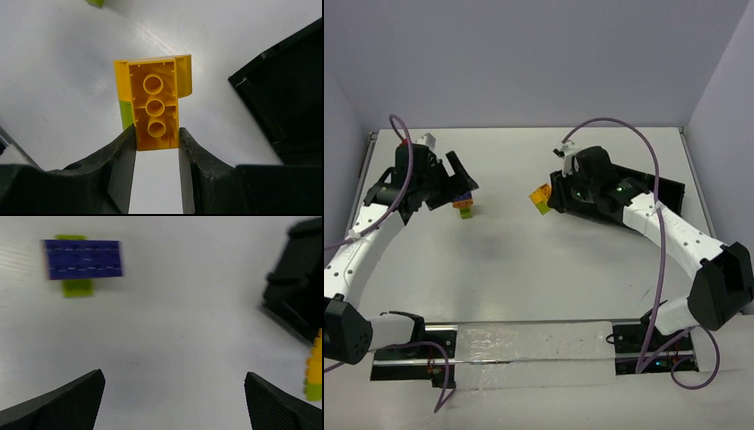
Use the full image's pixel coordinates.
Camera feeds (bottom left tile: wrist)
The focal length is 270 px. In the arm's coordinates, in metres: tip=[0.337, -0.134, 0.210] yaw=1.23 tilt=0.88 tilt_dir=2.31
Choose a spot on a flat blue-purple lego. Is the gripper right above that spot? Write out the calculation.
Flat blue-purple lego: at (83, 259)
Spot straight below the gripper: (98, 338)
Offset right in the picture: about -0.028 m
Offset up in the picture: about 0.077 m
Picture right, in the arm's axes = (cos(yaw), sin(yaw)) = (cos(1.23), sin(1.23)) = (0.334, 0.942)
Picture up, in the arm's axes = (-sin(yaw), cos(yaw)) = (-0.942, 0.334)
Move = offset right * picture right + offset up * picture up = -0.028 * (0.334, 0.942) + 0.077 * (-0.942, 0.334) = (-0.082, -0.001) m
New position = tip + move = (0.337, -0.134) + (-0.082, -0.001) = (0.255, -0.135) m
Distance to move = sqrt((-0.082)^2 + (-0.001)^2) = 0.082 m
Lined up (within 0.02 m)? 0.082 >= 0.02, so no
